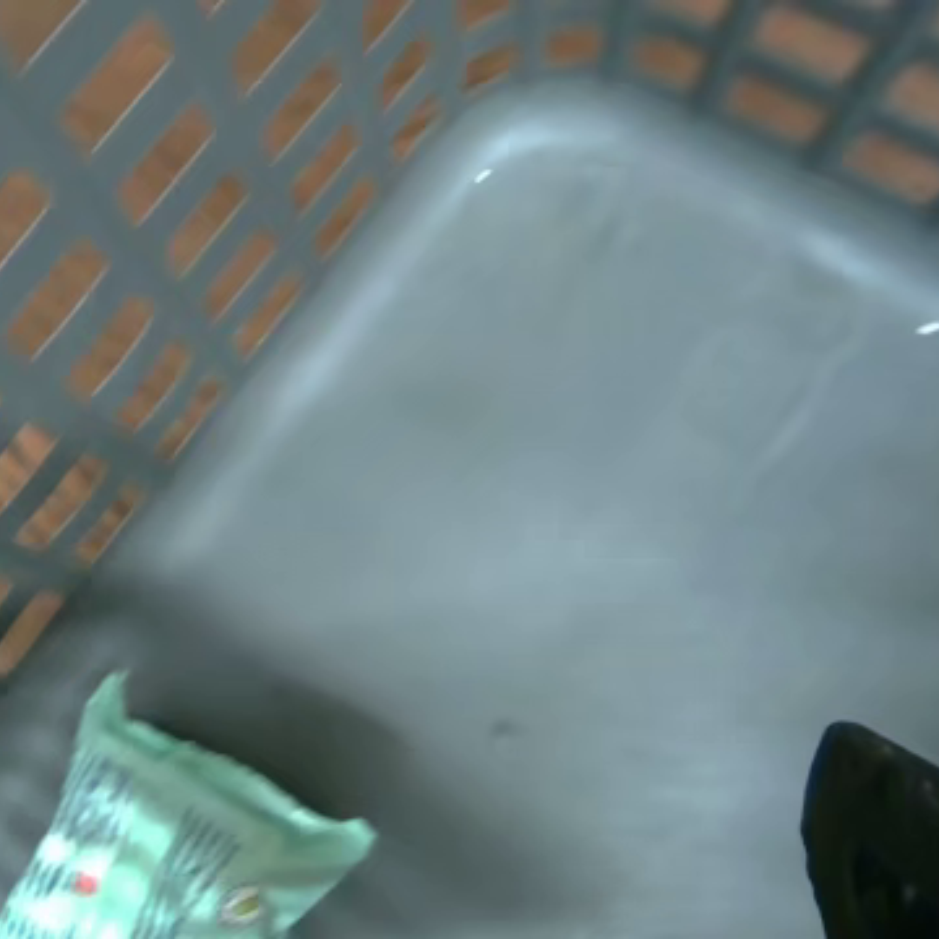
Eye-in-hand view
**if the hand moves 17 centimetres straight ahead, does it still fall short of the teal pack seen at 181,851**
No

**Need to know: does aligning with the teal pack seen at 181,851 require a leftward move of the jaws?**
Yes

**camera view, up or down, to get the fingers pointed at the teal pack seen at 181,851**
Down

